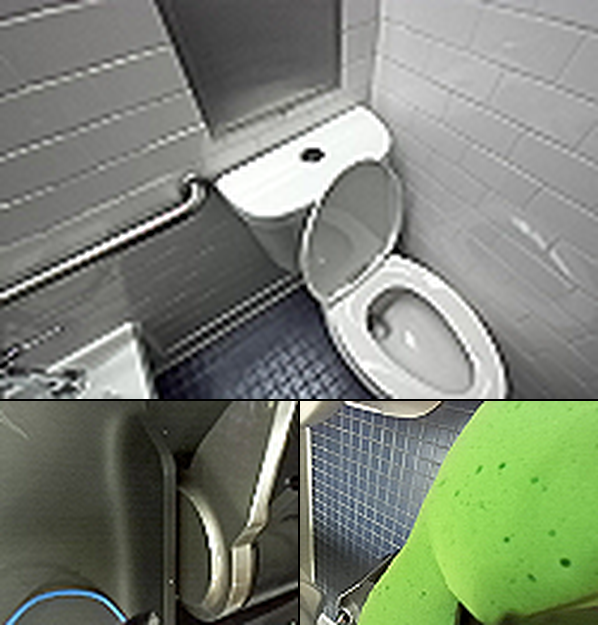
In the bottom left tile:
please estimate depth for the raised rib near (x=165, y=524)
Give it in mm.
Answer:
about 210 mm
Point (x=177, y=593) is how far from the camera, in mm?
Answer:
about 234 mm
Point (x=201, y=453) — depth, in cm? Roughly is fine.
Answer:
about 20 cm
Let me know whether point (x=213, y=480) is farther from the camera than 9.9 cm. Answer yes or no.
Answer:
yes
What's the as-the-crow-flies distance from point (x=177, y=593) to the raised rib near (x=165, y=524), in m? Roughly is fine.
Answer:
about 0.07 m
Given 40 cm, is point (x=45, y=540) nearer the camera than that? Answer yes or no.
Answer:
yes
